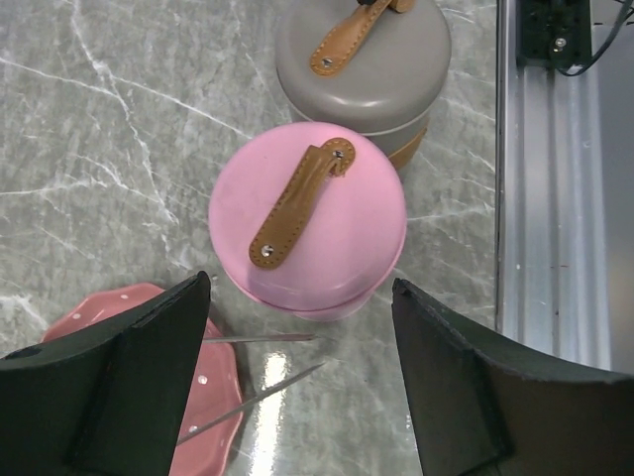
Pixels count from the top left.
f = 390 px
(1) How far is the lid located at (309, 217) in front of your fingers, counting only the gripper's forward direction? Tell me briefly.
Solution: 0.054 m along the approach axis.
(2) How far would my fingertips travel in a straight line to get to the tan strap located at (284, 223)? Tell me briefly.
Solution: Roughly 0.054 m.
(3) Which way, and how far, should the hand shift sideways to be centered on the pink dotted plate located at (214, 394)? Tell me briefly.
Solution: Something like 0.081 m to the left.
(4) How far forward is the pink dotted plate located at (214, 394), measured from the fingertips along where the gripper points? Tell me briefly.
Solution: Around 0.026 m to go.
